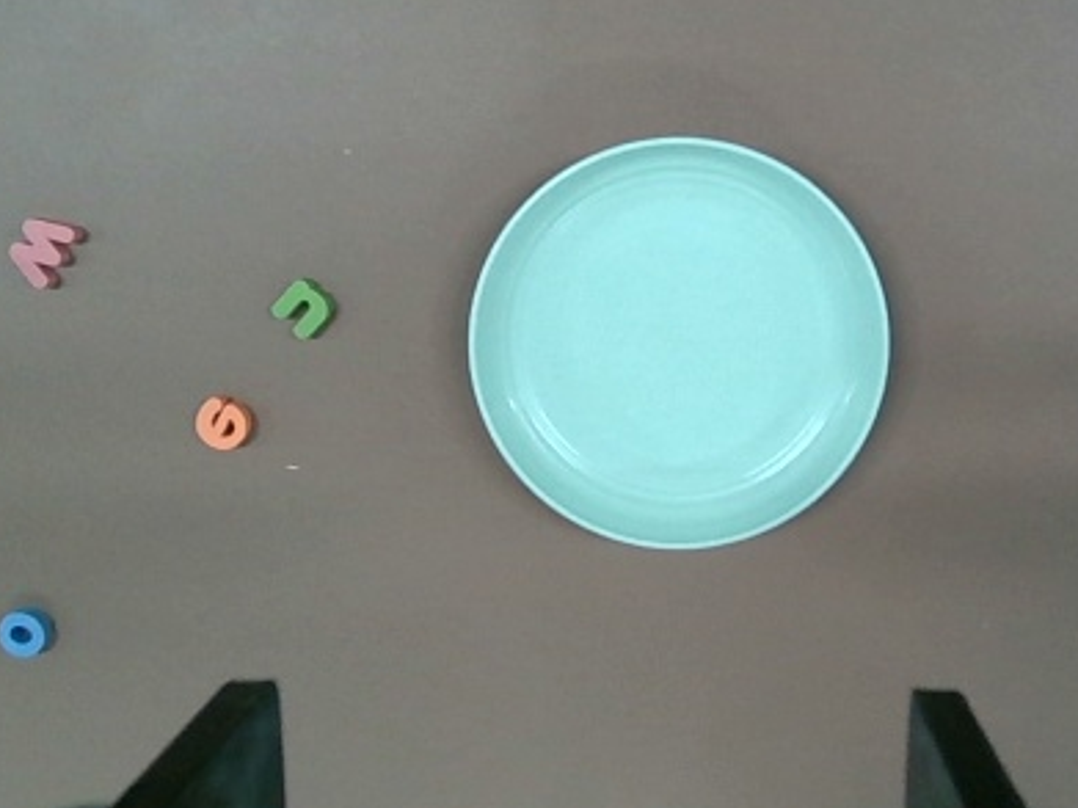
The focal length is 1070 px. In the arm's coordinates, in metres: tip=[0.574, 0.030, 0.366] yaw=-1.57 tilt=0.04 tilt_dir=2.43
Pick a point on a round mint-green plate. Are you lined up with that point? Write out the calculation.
Round mint-green plate: pixel (676, 307)
Where the gripper would land: (665, 336)
Gap right in the image ≈ 0.006 m
Gap up in the image ≈ 0.015 m
Image right, in the arm's axes = (cos(yaw), sin(yaw)) = (cos(-1.57), sin(-1.57)) = (0.001, -1.000)
Image up, in the arm's axes = (-sin(yaw), cos(yaw)) = (1.000, 0.001)
Move = gap right × image right + gap up × image up = 0.006 × (0.001, -1.000) + 0.015 × (1.000, 0.001) = (0.015, -0.006) m
New position = tip + move = (0.574, 0.030) + (0.015, -0.006) = (0.589, 0.024) m
Distance to move = √(0.015² + (-0.006)²) = 0.016 m
Lined up (within 0.02 m)? 0.016 < 0.02, so yes
